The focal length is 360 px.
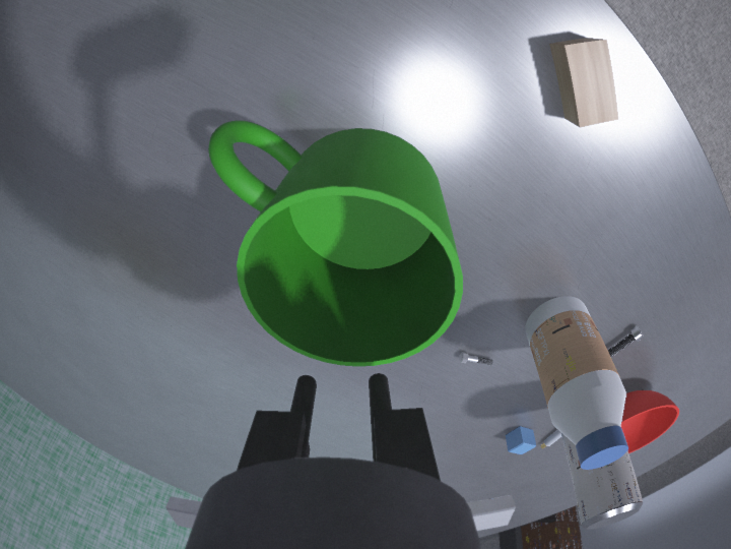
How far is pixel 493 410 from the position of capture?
31.6 centimetres

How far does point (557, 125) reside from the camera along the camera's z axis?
15.9 cm

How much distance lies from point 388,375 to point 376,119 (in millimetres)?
202

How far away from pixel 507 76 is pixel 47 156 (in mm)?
308

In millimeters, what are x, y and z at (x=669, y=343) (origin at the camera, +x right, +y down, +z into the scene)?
(288, 65, 250)

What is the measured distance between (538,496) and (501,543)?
1210 mm

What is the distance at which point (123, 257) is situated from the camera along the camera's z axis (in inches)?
9.26

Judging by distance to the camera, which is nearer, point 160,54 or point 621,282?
point 160,54

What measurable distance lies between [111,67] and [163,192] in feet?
0.291

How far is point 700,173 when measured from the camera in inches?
6.17

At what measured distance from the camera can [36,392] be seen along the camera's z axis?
0.462m

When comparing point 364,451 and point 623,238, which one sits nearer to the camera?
point 623,238

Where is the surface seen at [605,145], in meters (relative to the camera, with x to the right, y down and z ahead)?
(0.134, -0.072, 0.161)

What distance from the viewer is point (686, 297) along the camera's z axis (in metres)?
0.217

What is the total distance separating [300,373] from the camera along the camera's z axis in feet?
0.976

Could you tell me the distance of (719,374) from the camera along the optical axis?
0.282 meters

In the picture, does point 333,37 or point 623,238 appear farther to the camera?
point 623,238
